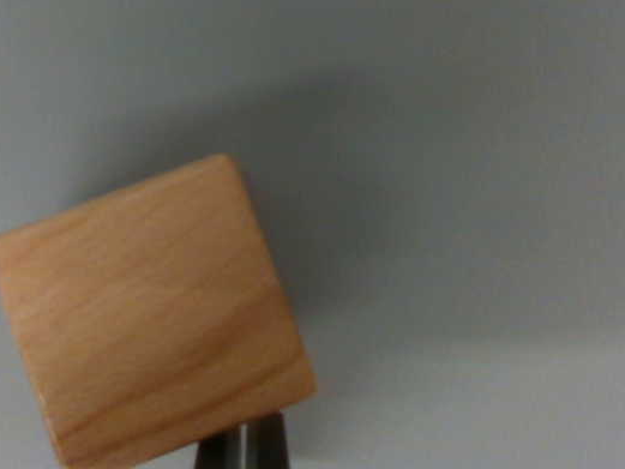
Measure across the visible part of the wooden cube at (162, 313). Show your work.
True span: about 4.2 cm
Edges: (24, 365), (275, 272)
Apparent span = sqrt((275 - 24)^2 + (365 - 272)^2) = 268 px
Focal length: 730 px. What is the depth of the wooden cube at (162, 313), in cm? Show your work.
Distance from the camera = focal length * true span / apparent span = 730 * 4.2 / 268 = 11.4 cm
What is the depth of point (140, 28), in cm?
16.0
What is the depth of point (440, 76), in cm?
16.2
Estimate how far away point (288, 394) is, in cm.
11.8
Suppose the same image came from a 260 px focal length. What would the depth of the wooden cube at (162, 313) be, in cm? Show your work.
Distance from the camera = focal length * true span / apparent span = 260 * 4.2 / 268 = 4.1 cm
